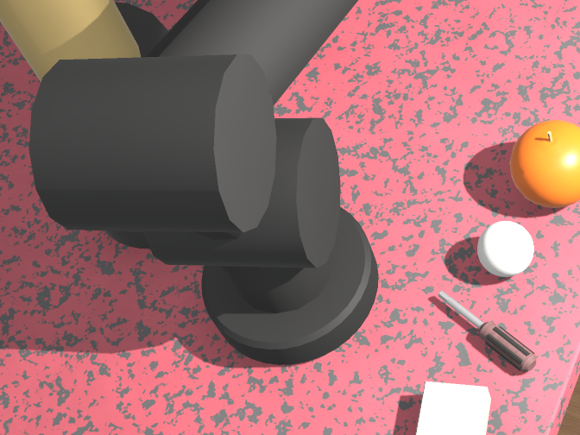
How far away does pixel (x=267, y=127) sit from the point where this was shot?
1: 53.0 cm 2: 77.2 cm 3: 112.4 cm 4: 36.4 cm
2
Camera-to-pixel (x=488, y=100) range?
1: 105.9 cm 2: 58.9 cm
1
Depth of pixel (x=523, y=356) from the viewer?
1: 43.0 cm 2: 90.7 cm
2
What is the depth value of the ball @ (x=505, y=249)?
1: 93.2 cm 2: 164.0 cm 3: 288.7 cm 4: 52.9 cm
1
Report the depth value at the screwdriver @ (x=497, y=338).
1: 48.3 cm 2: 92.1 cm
2
